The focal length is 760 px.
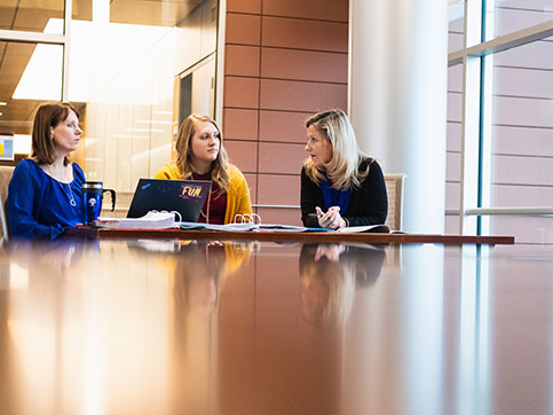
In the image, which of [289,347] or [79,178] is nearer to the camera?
[289,347]

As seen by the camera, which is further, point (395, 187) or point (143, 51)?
point (143, 51)

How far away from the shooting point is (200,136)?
348 centimetres

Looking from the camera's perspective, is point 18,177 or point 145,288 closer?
point 145,288

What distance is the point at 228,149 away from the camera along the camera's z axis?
643cm

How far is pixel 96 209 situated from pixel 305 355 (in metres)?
2.17

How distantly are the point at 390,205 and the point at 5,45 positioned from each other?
11.9 feet

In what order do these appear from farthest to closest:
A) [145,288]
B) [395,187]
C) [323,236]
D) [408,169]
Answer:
[408,169] > [395,187] > [323,236] > [145,288]

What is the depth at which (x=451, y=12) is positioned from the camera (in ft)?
23.5

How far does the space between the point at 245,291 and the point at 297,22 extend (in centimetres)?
651

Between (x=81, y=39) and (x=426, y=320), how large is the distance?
628cm

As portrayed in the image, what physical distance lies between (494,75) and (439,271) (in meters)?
6.70

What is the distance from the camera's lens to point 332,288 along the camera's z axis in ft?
1.46

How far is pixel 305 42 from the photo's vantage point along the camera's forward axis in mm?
6696

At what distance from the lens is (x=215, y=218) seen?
3.36 meters

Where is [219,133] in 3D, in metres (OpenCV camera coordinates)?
(-0.27, -0.35, 3.58)

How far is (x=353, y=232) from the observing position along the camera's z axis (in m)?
2.13

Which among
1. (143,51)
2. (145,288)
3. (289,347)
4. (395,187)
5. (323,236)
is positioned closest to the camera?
(289,347)

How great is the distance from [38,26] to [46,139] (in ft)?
11.0

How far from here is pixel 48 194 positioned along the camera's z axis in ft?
9.58

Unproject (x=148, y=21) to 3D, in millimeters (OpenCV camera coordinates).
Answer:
(-1078, -1564, 6322)

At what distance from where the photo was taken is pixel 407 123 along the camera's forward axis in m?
5.22

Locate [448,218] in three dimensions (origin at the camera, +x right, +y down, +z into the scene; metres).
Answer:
(1.65, 0.10, 7.33)
